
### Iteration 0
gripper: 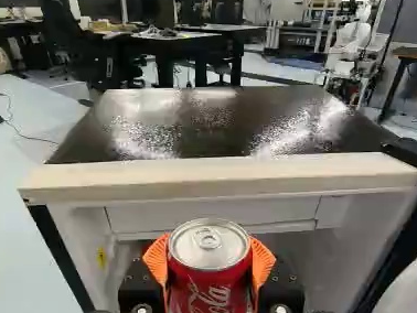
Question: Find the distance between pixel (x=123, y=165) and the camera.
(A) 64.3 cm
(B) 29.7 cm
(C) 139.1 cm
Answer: (B) 29.7 cm


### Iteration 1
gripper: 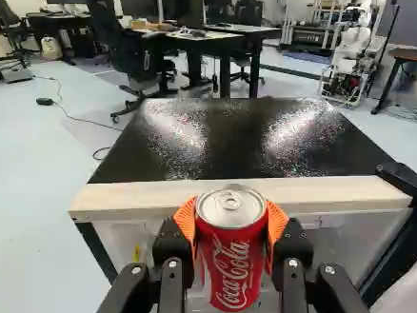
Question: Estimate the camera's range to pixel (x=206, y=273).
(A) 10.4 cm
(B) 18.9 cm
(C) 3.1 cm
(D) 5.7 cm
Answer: (B) 18.9 cm

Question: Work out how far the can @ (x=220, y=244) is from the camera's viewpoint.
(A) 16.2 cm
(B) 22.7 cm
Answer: (A) 16.2 cm


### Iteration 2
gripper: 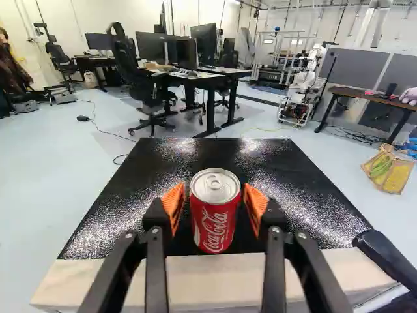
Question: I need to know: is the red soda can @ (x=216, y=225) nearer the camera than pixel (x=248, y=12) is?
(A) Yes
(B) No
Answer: (A) Yes


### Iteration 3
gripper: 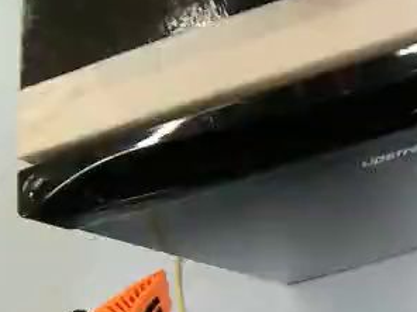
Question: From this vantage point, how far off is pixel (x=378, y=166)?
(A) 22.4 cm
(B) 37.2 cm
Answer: (A) 22.4 cm

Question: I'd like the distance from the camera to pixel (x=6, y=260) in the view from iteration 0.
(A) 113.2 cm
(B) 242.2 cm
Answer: (A) 113.2 cm


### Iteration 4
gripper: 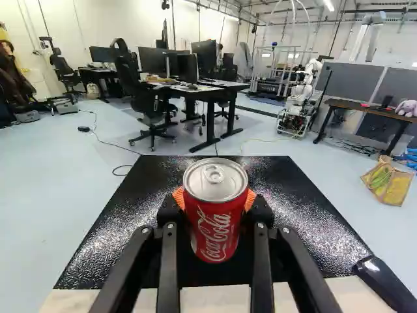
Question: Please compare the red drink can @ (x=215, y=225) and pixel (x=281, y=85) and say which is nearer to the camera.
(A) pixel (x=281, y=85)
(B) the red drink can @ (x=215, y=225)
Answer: (B) the red drink can @ (x=215, y=225)

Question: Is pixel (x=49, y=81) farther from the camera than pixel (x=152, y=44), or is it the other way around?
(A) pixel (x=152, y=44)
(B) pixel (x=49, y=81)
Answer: (A) pixel (x=152, y=44)

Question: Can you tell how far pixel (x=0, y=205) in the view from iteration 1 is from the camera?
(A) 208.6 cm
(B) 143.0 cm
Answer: (B) 143.0 cm

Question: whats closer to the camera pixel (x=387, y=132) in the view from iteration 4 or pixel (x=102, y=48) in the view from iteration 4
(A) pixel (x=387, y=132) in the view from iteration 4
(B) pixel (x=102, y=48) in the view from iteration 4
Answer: (A) pixel (x=387, y=132) in the view from iteration 4

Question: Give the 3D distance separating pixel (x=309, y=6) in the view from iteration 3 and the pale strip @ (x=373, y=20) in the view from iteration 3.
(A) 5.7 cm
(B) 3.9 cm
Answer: (B) 3.9 cm

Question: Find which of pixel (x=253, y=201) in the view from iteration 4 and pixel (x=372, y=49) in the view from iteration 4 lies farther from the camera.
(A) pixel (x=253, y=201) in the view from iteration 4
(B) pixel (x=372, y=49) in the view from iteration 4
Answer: (B) pixel (x=372, y=49) in the view from iteration 4

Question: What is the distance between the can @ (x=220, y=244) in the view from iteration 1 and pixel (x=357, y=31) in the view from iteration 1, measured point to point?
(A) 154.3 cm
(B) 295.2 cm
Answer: (B) 295.2 cm

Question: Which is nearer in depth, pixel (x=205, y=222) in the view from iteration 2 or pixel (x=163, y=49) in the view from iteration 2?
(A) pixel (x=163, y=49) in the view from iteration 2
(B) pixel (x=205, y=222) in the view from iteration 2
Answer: (B) pixel (x=205, y=222) in the view from iteration 2

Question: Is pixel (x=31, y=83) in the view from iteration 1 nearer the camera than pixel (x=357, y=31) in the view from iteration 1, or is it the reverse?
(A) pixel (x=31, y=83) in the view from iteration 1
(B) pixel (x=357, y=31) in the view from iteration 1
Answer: (B) pixel (x=357, y=31) in the view from iteration 1

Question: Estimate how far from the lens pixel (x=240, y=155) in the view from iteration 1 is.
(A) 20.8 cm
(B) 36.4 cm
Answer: (B) 36.4 cm

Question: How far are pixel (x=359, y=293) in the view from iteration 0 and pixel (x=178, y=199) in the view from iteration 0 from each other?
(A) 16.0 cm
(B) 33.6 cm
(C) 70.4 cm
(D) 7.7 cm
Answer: (B) 33.6 cm

